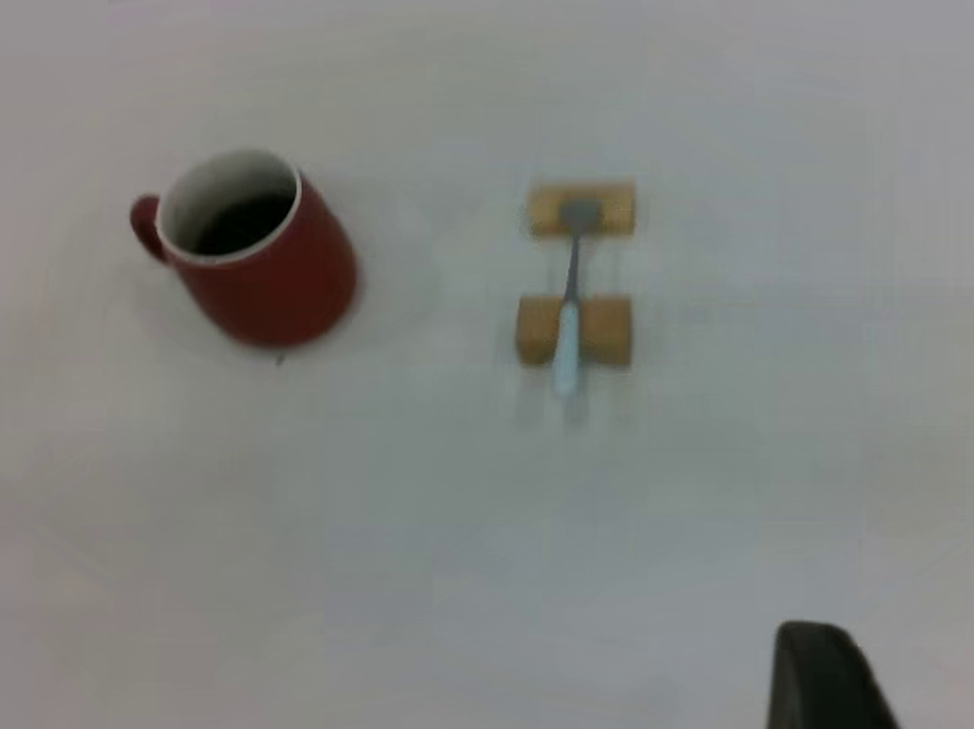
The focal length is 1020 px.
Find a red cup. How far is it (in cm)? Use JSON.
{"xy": [275, 293], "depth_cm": 54.5}
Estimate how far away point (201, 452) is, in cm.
56.3
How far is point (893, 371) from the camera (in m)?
0.534
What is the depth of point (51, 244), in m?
0.647
